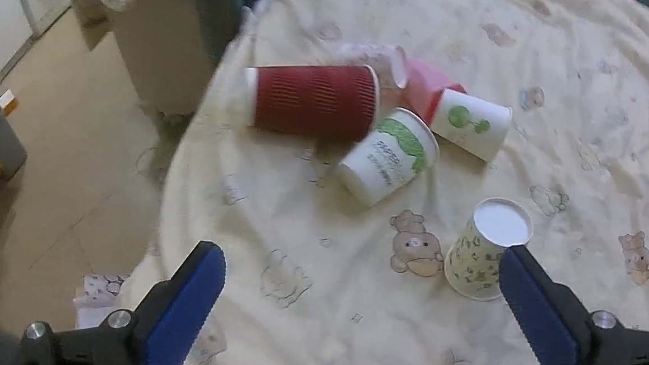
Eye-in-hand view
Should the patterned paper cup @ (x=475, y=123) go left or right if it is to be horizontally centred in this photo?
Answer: Left
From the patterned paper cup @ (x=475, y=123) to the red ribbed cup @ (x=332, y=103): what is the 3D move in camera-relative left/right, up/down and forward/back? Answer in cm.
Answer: Left 15.2 cm; up 1.6 cm; back 2.7 cm
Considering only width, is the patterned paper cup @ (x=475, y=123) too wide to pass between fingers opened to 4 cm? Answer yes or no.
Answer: Yes
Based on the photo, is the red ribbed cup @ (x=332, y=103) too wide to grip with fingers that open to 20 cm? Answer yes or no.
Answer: No
